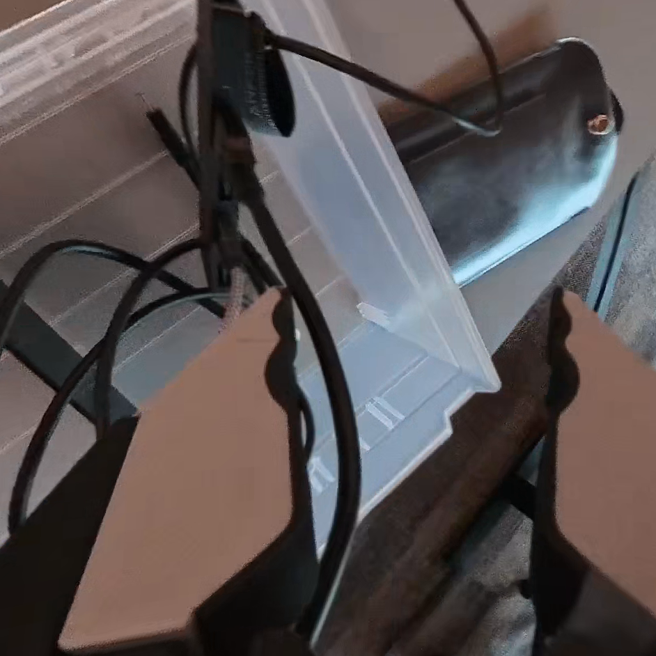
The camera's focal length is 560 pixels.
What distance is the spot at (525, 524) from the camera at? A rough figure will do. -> That's 171 centimetres.
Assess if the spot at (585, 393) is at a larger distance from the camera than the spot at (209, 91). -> Nope
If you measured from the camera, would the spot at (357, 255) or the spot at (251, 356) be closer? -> The spot at (251, 356), I think.
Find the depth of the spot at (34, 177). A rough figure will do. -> 26 centimetres or so.
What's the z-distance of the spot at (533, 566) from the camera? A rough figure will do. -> Maybe 7 centimetres.
